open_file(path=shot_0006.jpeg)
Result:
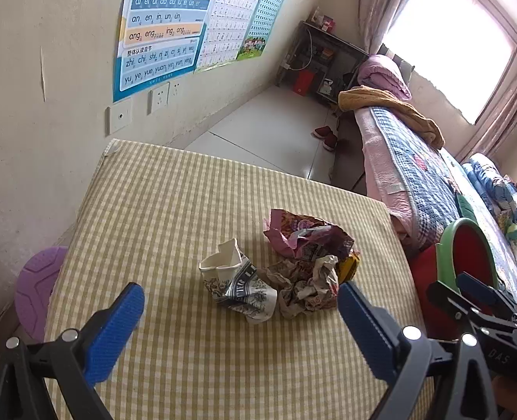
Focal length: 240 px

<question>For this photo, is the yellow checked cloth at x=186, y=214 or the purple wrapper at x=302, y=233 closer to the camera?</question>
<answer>the purple wrapper</answer>
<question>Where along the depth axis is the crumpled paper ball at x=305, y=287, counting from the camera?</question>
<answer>around 24.3 centimeters</answer>
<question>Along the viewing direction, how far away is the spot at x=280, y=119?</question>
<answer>around 162.4 centimeters</answer>
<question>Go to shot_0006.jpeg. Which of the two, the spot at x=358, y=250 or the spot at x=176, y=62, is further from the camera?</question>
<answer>the spot at x=176, y=62</answer>
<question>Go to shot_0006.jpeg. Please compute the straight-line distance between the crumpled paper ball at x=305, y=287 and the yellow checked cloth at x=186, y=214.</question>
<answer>around 17.1 centimeters</answer>
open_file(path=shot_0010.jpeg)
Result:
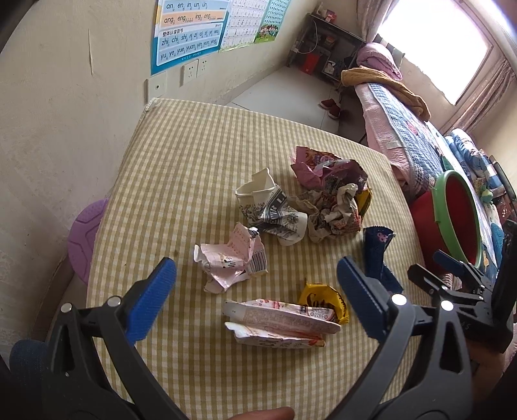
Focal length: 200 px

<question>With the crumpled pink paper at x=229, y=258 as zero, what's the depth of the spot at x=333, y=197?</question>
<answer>around 8.4 centimeters</answer>
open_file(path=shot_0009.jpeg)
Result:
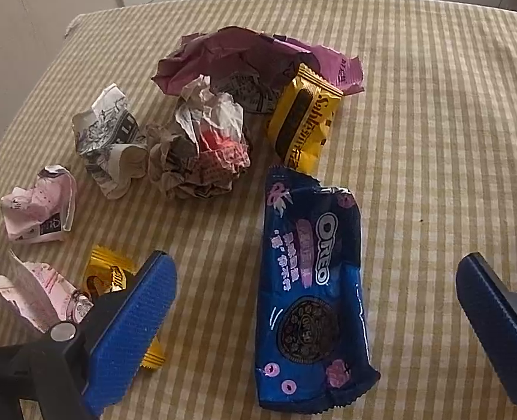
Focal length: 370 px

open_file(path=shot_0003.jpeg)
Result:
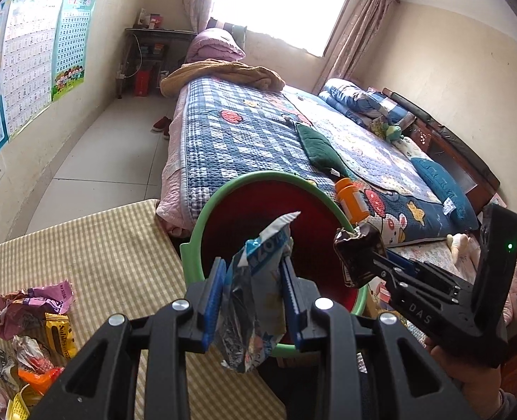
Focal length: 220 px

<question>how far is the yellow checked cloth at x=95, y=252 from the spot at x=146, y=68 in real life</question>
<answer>around 221.5 centimeters</answer>
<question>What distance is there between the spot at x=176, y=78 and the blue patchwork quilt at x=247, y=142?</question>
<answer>around 90.0 centimeters</answer>
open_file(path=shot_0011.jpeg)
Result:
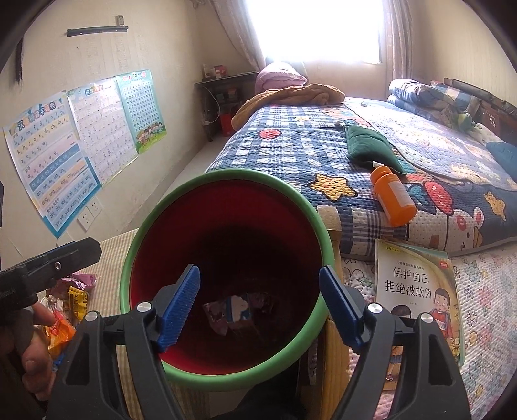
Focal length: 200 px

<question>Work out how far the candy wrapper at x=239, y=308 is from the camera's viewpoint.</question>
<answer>around 26.8 centimeters</answer>
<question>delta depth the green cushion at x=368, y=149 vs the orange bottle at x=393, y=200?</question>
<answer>around 14.9 centimeters</answer>
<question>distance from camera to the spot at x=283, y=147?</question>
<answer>around 54.3 centimeters</answer>
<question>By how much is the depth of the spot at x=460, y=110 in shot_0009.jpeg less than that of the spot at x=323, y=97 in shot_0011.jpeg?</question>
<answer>82.7 centimeters</answer>
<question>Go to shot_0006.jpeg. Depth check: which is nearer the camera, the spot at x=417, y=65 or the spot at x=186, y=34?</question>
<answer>the spot at x=186, y=34</answer>
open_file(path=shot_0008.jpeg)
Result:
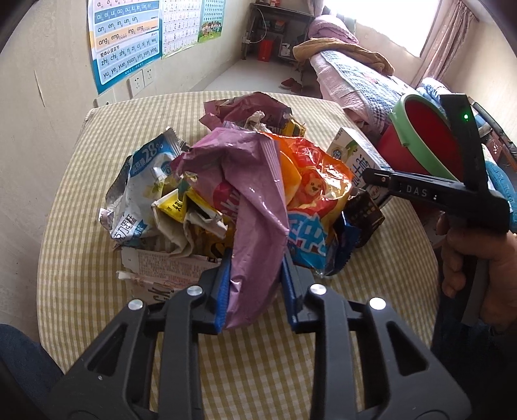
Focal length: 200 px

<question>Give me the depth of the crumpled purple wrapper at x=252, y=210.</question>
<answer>around 10.8 centimeters</answer>
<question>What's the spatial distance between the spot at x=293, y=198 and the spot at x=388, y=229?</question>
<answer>around 17.2 centimeters</answer>
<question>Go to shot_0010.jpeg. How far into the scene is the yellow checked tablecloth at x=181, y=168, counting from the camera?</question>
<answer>around 24.2 centimeters</answer>
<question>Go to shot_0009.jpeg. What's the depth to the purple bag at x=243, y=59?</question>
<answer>around 22.1 centimeters</answer>
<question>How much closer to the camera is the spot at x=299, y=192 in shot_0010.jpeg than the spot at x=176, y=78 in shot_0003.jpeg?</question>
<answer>79.0 centimeters</answer>
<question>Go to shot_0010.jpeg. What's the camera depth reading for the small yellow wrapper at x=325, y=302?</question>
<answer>around 17.9 centimeters</answer>
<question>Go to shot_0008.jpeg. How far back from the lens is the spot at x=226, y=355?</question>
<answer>around 12.5 centimeters</answer>
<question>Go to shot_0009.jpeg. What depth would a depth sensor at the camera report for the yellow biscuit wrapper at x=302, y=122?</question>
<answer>around 21.1 centimeters</answer>
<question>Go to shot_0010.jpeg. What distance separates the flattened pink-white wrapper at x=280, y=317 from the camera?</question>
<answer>around 15.6 centimeters</answer>
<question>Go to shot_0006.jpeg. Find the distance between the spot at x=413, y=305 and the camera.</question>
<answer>around 33.5 centimeters</answer>
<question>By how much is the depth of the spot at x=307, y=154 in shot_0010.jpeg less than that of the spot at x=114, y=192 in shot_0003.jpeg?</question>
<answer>63.5 centimeters</answer>
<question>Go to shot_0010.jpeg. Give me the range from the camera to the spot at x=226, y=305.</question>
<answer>around 15.5 centimeters</answer>
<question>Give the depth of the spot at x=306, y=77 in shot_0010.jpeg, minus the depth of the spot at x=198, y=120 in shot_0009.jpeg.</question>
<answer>163.3 centimeters</answer>
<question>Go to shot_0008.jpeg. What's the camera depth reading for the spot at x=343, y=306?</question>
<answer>around 6.5 centimeters</answer>
